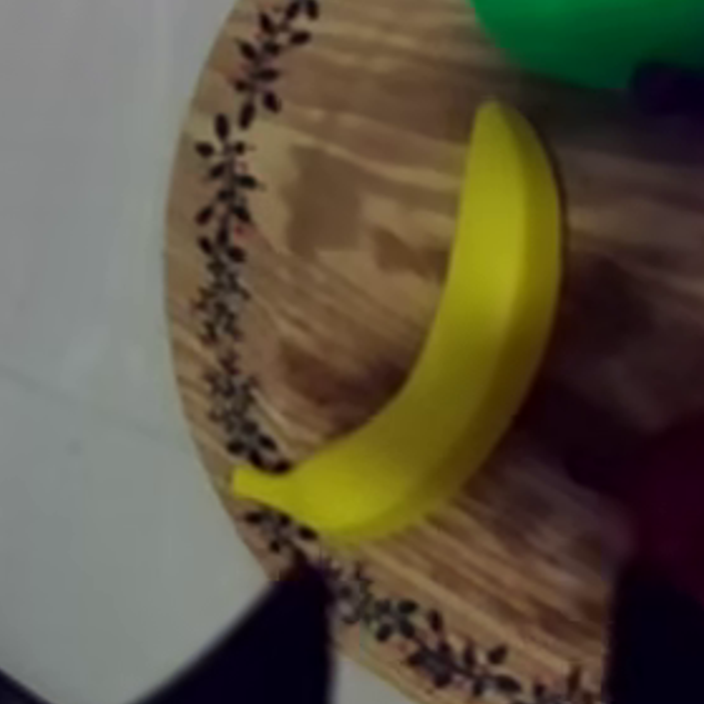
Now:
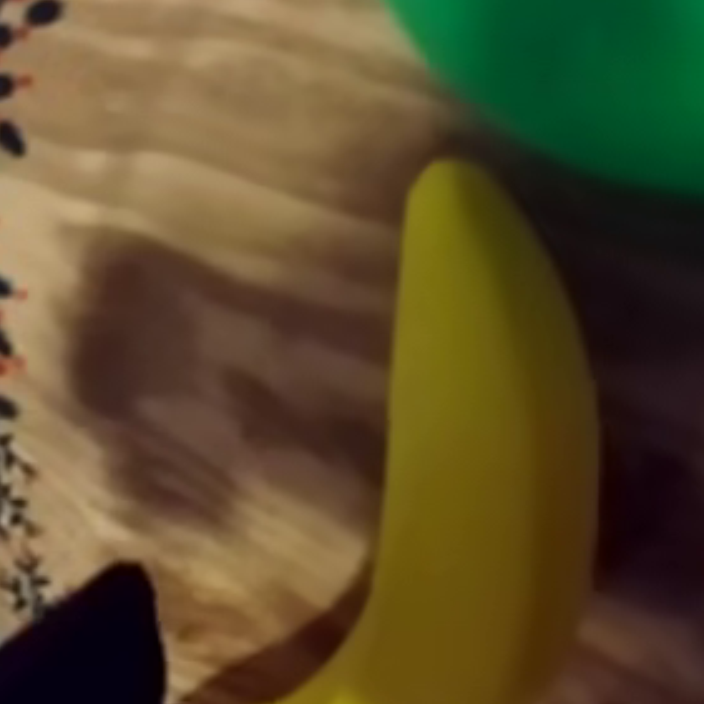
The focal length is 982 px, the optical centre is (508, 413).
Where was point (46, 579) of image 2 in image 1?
[238, 370]
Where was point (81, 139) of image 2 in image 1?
[312, 103]
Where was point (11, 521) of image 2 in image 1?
[223, 330]
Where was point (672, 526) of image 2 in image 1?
[607, 301]
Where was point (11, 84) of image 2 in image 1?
[276, 74]
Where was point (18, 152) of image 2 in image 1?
[275, 109]
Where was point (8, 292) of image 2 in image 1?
[254, 186]
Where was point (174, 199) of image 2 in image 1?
[359, 136]
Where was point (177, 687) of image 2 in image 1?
[308, 442]
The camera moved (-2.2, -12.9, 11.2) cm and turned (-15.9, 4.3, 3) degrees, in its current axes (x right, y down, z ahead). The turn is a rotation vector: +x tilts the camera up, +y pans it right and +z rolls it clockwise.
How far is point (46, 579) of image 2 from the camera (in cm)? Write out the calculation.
In image 1: (238, 370)
Lens distortion: too large to triangulate
Depth by eye: about 18.3 cm
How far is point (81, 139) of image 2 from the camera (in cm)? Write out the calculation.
In image 1: (312, 103)
Lens distortion: too large to triangulate
Depth by eye: about 14.5 cm
